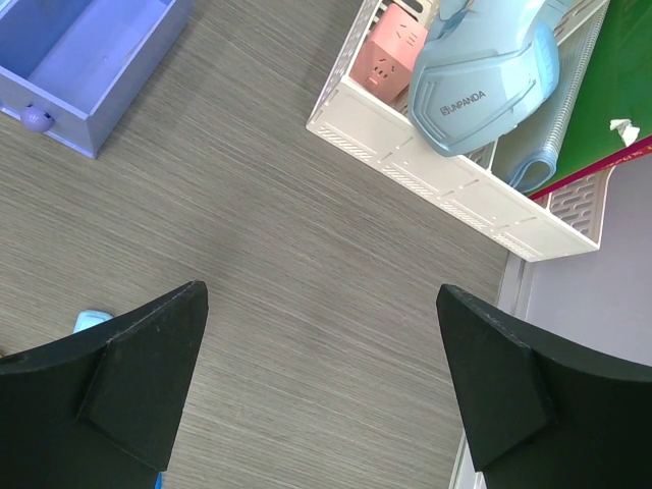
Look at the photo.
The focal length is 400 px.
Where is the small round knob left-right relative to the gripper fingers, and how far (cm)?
20.2 left
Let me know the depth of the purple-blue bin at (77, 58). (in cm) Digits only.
33.1
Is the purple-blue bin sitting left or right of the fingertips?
left
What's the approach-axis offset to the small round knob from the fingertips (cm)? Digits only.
16.1
